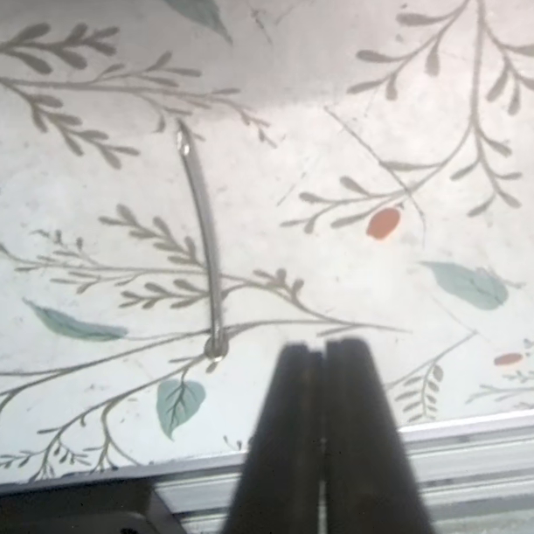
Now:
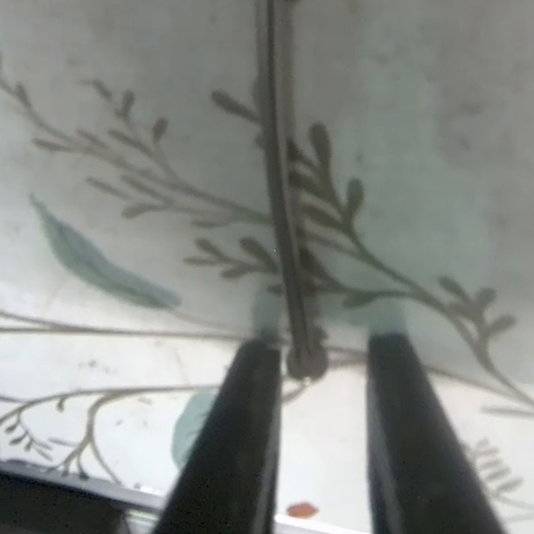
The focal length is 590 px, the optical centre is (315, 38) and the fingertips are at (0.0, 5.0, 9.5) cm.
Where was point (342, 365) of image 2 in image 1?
[231, 336]
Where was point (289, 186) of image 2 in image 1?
[156, 250]
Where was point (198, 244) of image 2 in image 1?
[123, 295]
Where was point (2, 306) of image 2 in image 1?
[26, 369]
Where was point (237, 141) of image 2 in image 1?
[120, 237]
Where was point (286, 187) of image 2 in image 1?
[155, 251]
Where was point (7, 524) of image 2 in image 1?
[74, 516]
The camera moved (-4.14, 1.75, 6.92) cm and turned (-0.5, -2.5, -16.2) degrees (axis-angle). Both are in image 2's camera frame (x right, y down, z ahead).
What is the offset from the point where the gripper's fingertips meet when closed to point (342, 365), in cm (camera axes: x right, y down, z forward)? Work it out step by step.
Match in image 1: (231, 336)
Lens distortion: small
Corrected for the turn = (231, 336) rotated by (0.5, 2.5, 16.2) degrees = (179, 296)
Shift in x = 179 − 342 = -163 px
Pixels from centre = 179 − 315 = -136 px
Depth = (focal length × move right − pixels from centre × move ahead) ÷ shift = (590 × (-4.14) − (-136) × 6.92) ÷ (-163) = (-2442.6 − (-941.12)) ÷ (-163) = -1501.48 ÷ (-163) = 9.2 cm
Right of the camera ≈ 0.4 cm
Down from the camera ≈ 4.8 cm
From the fingertips = (right, down, depth) − fingertips = (0.4, 4.8, 9.2) − (0.0, 5.0, 9.5) = (0.4, -0.2, -0.3) cm
Would the fingertips close on that exact spot? yes
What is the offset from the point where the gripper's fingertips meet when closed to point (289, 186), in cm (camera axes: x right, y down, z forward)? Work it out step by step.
Match in image 1: (156, 250)
Lens distortion: small
Corrected for the turn = (156, 250) rotated by (0.5, 2.5, 16.2) degrees = (132, 193)
Shift in x = 132 − 289 = -157 px
Pixels from centre = 132 − 315 = -183 px
Depth = (focal length × move right − pixels from centre × move ahead) ÷ shift = (590 × (-4.14) − (-183) × 6.92) ÷ (-157) = (-2442.6 − (-1266.36)) ÷ (-157) = -1176.24 ÷ (-157) = 7.5 cm
Right of the camera = (x − centre x) × depth ÷ focal length = (289 − 315) × 7.5 ÷ 590 = -0.3 cm
Down from the camera = (y − centre y) × depth ÷ focal length = (186 − 38) × 7.5 ÷ 590 = 1.9 cm
From the fingertips = (right, down, depth) − fingertips = (-0.3, 1.9, 7.5) − (0.0, 5.0, 9.5) = (-0.3, -3.1, -2.0) cm
Would the fingertips close on that exact spot? no
